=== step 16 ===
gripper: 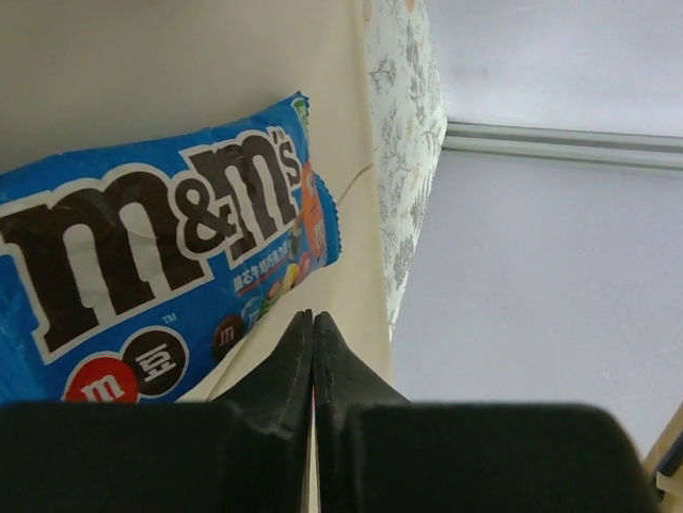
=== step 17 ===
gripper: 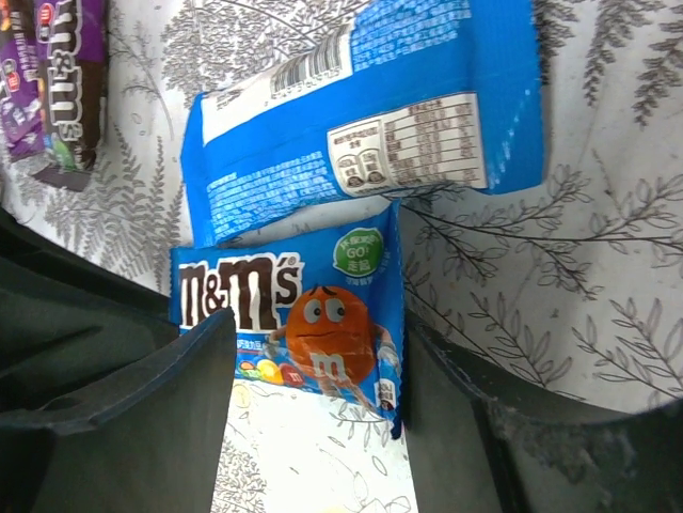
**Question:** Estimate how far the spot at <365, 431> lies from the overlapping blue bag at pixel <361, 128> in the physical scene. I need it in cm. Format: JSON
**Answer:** {"answer_cm": 10.4}

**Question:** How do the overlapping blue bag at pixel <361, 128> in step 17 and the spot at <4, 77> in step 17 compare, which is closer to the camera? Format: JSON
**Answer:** {"answer": "overlapping blue bag at pixel <361, 128> in step 17"}

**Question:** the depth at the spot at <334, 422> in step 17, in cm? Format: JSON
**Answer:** {"answer_cm": 17.3}

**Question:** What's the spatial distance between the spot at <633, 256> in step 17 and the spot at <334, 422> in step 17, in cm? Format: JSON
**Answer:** {"answer_cm": 11.2}

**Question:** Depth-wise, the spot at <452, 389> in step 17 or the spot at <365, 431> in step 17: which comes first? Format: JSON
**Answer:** {"answer": "spot at <452, 389> in step 17"}

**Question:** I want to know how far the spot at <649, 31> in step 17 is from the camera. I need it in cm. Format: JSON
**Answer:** {"answer_cm": 11.1}

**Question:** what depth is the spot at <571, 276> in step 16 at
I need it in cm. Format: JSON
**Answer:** {"answer_cm": 52.3}

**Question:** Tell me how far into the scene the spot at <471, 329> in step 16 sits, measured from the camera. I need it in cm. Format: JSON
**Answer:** {"answer_cm": 52.6}

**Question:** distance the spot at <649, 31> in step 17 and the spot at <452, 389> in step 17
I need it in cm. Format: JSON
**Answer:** {"answer_cm": 9.6}

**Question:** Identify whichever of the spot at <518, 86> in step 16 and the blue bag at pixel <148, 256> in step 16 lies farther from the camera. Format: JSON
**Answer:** {"answer": "spot at <518, 86> in step 16"}

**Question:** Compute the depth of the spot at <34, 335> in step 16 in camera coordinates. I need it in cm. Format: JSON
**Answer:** {"answer_cm": 8.1}

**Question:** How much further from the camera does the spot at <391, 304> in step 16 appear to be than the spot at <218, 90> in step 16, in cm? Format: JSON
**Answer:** {"answer_cm": 29.1}

